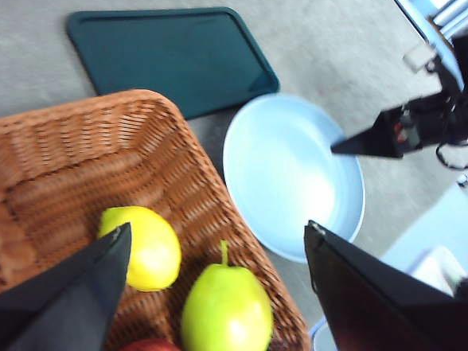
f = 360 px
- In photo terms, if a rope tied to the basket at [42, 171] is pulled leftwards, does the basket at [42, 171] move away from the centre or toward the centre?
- away from the centre
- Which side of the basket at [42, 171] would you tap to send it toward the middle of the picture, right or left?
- left
